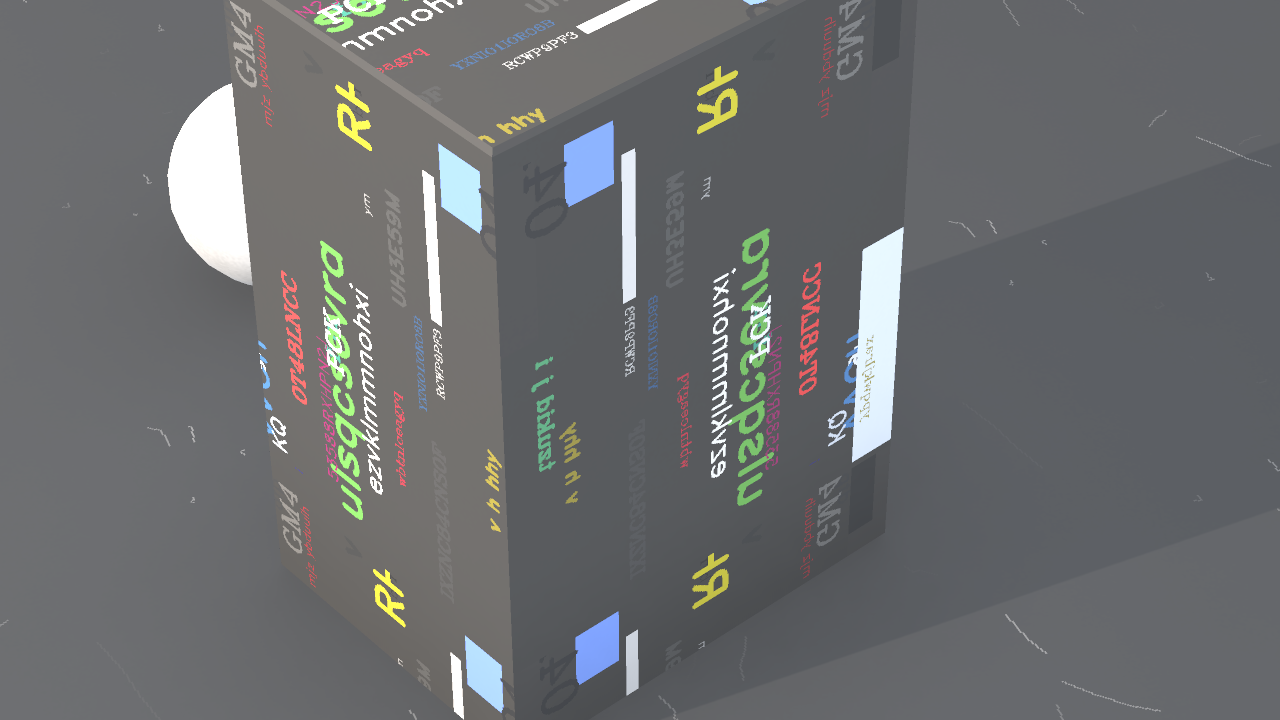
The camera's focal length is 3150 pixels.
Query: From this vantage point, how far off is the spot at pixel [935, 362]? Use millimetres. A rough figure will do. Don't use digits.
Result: Five hundred seventy-seven millimetres.
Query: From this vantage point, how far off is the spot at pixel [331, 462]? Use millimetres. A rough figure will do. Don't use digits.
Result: Five hundred three millimetres.
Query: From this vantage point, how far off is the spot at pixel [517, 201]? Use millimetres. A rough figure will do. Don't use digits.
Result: Four hundred thirty-two millimetres.
